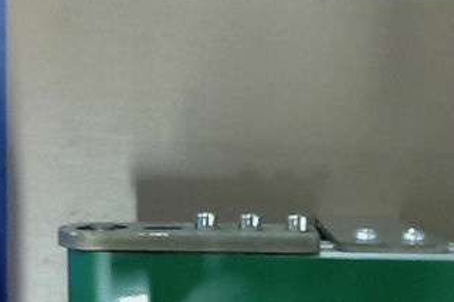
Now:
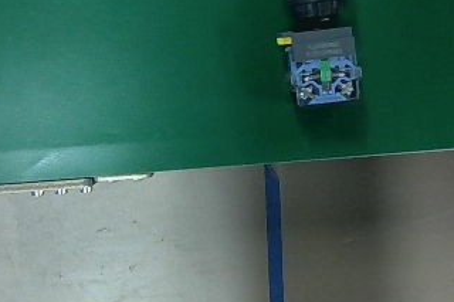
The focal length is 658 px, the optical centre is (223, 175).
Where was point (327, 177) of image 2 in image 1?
out of view
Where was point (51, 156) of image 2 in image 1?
out of view
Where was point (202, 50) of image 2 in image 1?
out of view
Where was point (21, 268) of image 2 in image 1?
out of view
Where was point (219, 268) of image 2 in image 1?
out of view
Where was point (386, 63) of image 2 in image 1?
out of view
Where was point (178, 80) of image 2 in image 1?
out of view
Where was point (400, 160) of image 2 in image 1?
out of view
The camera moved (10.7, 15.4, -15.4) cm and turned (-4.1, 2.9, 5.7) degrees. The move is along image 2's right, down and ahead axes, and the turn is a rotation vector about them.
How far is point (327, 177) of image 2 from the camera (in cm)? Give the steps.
Match in image 1: out of view, so can't triangulate
Depth ≈ 45.2 cm
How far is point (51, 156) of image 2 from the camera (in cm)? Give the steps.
Match in image 1: out of view, so can't triangulate
Depth ≈ 37.9 cm
